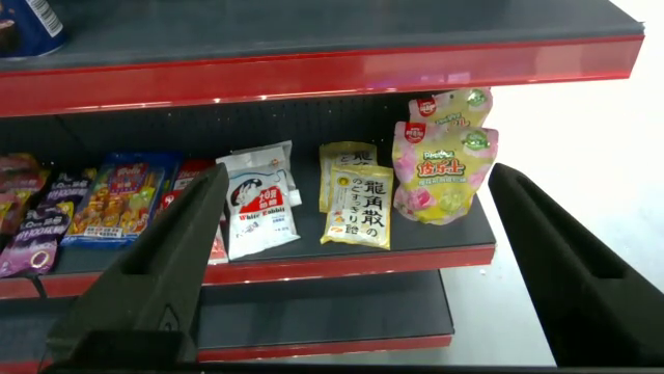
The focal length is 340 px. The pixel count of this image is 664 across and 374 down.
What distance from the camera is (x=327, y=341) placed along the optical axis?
0.94m

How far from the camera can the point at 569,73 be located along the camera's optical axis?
1.092ft

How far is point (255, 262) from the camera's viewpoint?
25.19 inches

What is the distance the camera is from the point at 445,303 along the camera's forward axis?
0.99 metres

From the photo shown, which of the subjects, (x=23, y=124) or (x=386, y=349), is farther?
(x=386, y=349)

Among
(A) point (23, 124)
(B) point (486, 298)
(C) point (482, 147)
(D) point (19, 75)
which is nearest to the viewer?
(D) point (19, 75)

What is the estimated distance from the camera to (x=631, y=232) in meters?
1.26

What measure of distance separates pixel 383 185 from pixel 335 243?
0.17 meters

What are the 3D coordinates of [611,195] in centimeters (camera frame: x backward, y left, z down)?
(-132.1, -108.5, 3.6)

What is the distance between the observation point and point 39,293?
0.66m

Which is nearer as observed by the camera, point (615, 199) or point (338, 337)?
point (338, 337)

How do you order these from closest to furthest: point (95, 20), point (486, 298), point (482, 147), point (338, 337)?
point (95, 20), point (482, 147), point (338, 337), point (486, 298)

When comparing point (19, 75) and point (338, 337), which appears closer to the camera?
point (19, 75)

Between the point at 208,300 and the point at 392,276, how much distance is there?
56.3 cm

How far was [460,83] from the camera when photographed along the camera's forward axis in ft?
1.09

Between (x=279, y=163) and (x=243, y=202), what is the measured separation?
11.5cm

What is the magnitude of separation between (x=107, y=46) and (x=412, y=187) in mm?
496

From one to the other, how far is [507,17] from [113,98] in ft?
1.28

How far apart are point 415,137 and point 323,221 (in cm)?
24.6

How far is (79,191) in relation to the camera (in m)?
0.74

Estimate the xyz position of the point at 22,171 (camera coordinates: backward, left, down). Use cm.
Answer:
(-80.5, 73.7, -3.5)

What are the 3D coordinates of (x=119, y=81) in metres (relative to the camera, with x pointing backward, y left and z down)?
(-0.313, 0.196, -0.097)

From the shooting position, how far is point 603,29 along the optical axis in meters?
0.32
